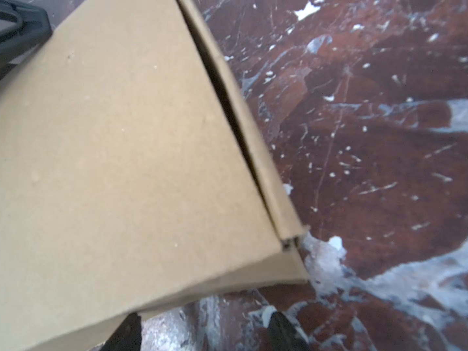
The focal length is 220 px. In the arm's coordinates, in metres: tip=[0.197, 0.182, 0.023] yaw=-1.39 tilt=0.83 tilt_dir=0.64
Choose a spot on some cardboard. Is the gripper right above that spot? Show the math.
Cardboard: pixel (130, 209)
Going straight down, the gripper lands at: (213, 314)
Offset right in the image ≈ -0.016 m
Offset up in the image ≈ 0.043 m
Image right, in the arm's axes = (cos(yaw), sin(yaw)) = (cos(-1.39), sin(-1.39)) = (0.180, -0.984)
Image up, in the arm's axes = (-sin(yaw), cos(yaw)) = (0.984, 0.180)
Move = offset right · image right + offset up · image up = -0.016 · (0.180, -0.984) + 0.043 · (0.984, 0.180) = (0.039, 0.023) m
Target = tip + move = (0.197, 0.182) + (0.039, 0.023) = (0.236, 0.205) m
Distance to move = √(0.039² + 0.023²) = 0.045 m
Lined up (within 0.02 m)? 0.045 ≥ 0.02, so no
